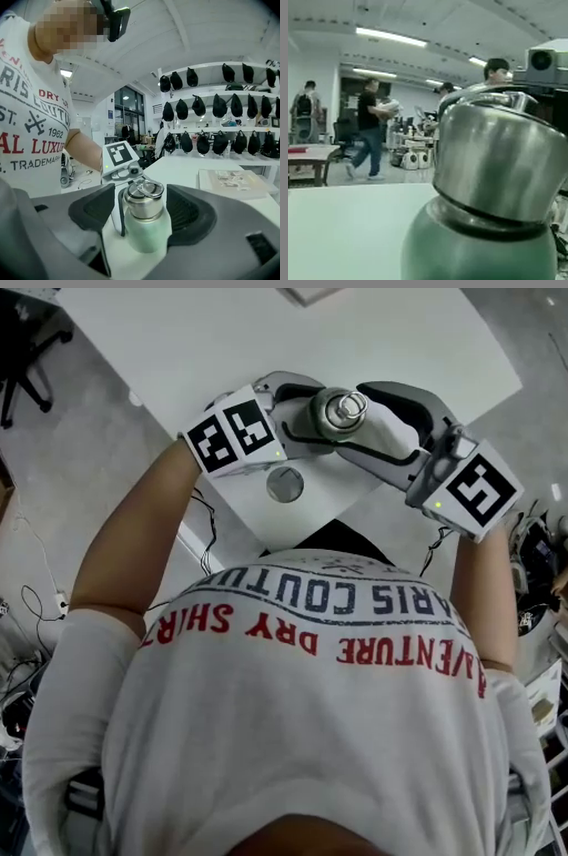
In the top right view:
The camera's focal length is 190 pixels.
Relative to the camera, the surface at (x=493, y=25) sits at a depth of 126 inches.
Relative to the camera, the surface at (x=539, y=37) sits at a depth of 113 inches.
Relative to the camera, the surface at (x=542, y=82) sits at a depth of 6 inches.
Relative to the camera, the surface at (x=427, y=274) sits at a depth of 3 inches.
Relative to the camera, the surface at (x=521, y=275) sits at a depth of 2 inches.
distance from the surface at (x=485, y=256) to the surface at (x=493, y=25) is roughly 153 inches
